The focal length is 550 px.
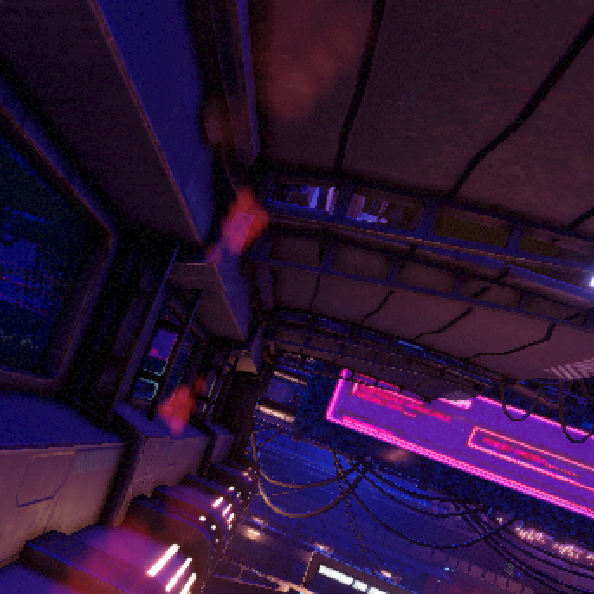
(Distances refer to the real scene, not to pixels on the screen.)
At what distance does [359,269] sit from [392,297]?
0.91 meters

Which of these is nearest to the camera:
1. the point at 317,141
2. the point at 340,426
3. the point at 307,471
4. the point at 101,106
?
the point at 101,106

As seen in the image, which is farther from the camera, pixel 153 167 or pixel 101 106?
pixel 153 167

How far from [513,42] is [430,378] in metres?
9.46

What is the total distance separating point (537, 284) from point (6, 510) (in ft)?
16.0

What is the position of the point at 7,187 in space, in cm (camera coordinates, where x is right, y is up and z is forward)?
(-158, 60, 285)

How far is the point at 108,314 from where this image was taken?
13.7 feet

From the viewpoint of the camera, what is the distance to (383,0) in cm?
279

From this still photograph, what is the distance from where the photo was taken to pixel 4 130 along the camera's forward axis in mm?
2606

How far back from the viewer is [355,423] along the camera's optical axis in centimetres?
2010

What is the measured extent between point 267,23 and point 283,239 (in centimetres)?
330

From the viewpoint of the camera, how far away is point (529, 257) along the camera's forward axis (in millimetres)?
4394

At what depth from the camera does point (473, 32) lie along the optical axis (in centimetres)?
284

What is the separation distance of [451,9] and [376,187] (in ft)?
5.99

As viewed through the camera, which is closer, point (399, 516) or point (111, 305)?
point (111, 305)

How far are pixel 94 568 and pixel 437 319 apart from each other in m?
5.75

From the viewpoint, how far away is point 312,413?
20.2 meters

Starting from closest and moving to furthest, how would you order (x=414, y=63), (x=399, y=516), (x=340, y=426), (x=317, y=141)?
(x=414, y=63) → (x=317, y=141) → (x=340, y=426) → (x=399, y=516)

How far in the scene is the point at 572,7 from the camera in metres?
2.61

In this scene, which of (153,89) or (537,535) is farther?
(537,535)

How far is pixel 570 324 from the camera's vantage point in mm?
5691

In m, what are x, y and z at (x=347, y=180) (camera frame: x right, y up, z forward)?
(0.35, 0.89, 4.51)

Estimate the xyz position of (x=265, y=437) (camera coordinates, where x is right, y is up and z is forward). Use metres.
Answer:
(-2.59, -10.73, 41.63)
